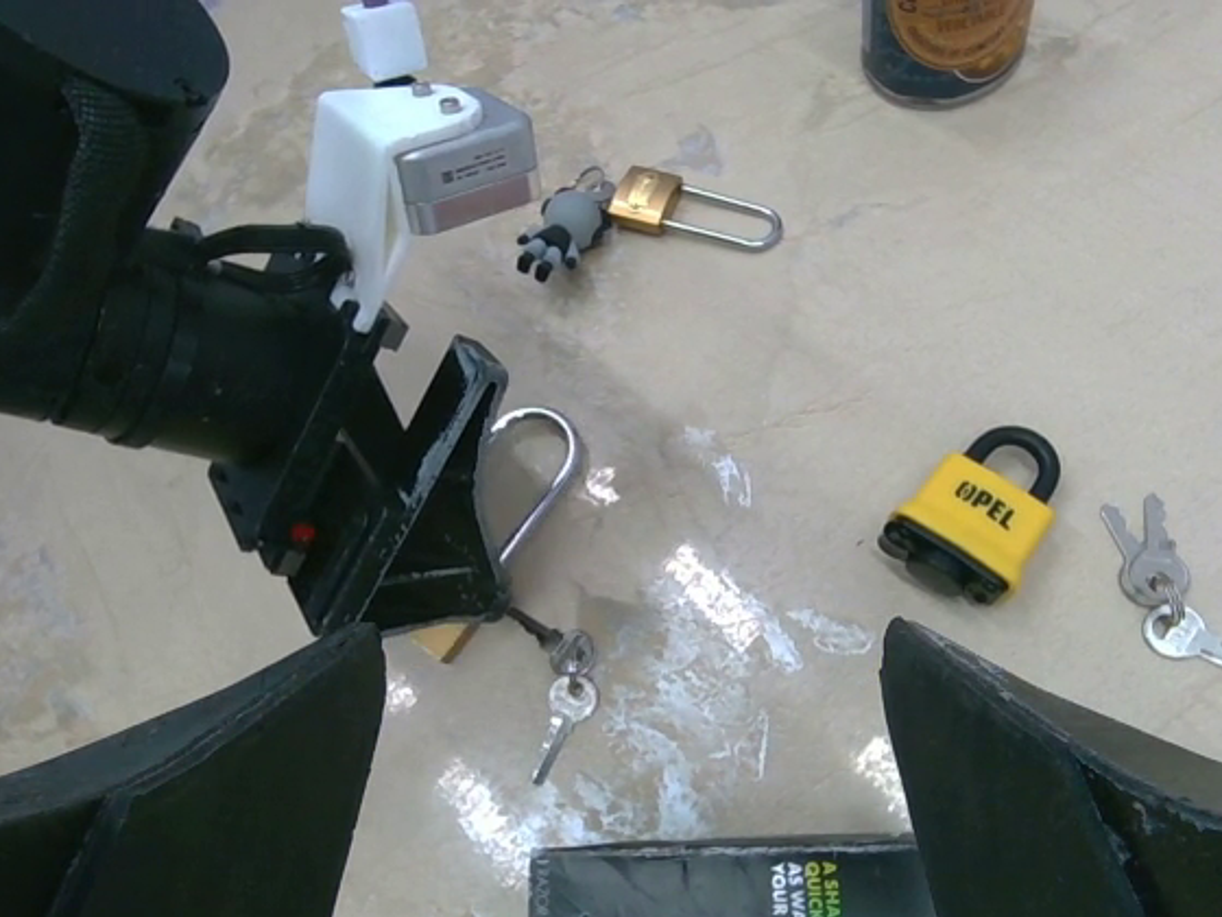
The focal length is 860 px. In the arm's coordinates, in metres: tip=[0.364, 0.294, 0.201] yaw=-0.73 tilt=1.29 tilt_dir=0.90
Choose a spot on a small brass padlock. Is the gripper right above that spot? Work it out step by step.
Small brass padlock: at (666, 204)
Spot straight below the gripper: (747, 781)
Offset right in the picture ≈ -0.021 m
Offset up in the picture ≈ 0.256 m
Picture right, in the arm's axes = (cos(yaw), sin(yaw)) = (cos(-0.73), sin(-0.73)) = (0.745, -0.667)
Picture up, in the arm's axes = (-sin(yaw), cos(yaw)) = (0.667, 0.745)
Move = offset right × picture right + offset up × picture up = -0.021 × (0.745, -0.667) + 0.256 × (0.667, 0.745) = (0.155, 0.205) m
New position = tip + move = (0.364, 0.294) + (0.155, 0.205) = (0.519, 0.499) m
Length of the move = √(0.155² + 0.205²) = 0.257 m
Lined up (within 0.02 m)? 0.257 ≥ 0.02, so no
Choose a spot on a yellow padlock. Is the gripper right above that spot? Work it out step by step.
Yellow padlock: at (978, 511)
Spot straight below the gripper: (747, 781)
Offset right in the picture ≈ 0.088 m
Offset up in the picture ≈ 0.084 m
Picture right, in the arm's axes = (cos(yaw), sin(yaw)) = (cos(-0.73), sin(-0.73)) = (0.745, -0.667)
Picture up, in the arm's axes = (-sin(yaw), cos(yaw)) = (0.667, 0.745)
Move = offset right × picture right + offset up × picture up = 0.088 × (0.745, -0.667) + 0.084 × (0.667, 0.745) = (0.122, 0.004) m
New position = tip + move = (0.364, 0.294) + (0.122, 0.004) = (0.486, 0.298) m
Length of the move = √(0.122² + 0.004²) = 0.122 m
Lined up (within 0.02 m)? 0.122 ≥ 0.02, so no
